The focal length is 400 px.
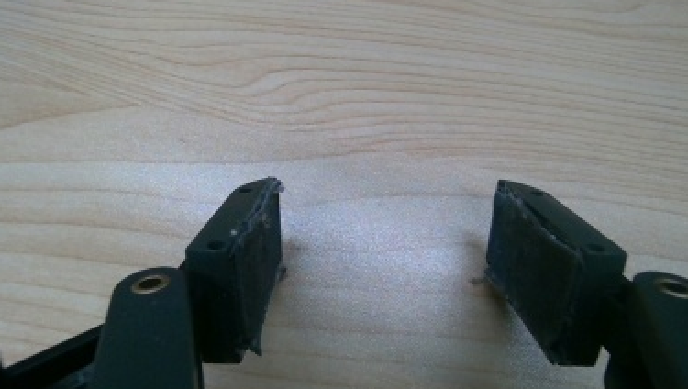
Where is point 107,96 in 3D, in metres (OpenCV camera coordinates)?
(-0.080, -0.033, 0.137)

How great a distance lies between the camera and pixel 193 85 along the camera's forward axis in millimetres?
139

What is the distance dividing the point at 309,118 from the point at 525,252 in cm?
8.0

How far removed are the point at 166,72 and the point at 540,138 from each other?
0.13 metres

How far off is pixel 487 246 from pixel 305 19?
0.11 metres

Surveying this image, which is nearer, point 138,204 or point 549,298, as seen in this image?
point 549,298

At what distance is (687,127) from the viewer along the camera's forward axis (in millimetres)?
129

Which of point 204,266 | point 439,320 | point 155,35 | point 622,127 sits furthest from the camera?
point 155,35

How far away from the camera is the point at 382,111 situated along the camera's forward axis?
5.22 inches

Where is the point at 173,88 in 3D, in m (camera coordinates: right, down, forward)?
(-0.058, -0.036, 0.138)

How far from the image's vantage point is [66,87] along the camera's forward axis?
0.14 metres

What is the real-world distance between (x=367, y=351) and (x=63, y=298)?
79 millimetres

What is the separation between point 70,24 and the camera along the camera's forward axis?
15.5 cm

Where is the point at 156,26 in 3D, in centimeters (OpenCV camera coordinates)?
(-7.2, -6.5, 15.5)

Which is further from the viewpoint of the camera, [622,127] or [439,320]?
[622,127]

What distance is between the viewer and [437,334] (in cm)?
9.8

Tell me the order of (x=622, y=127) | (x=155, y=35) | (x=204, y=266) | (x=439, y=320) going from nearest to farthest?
(x=204, y=266) → (x=439, y=320) → (x=622, y=127) → (x=155, y=35)

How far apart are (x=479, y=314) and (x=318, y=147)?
67 millimetres

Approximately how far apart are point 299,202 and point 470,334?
0.189 ft

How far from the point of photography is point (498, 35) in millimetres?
151

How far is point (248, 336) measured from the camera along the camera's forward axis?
0.07 meters

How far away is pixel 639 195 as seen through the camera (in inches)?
4.58

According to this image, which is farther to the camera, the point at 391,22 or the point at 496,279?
the point at 391,22
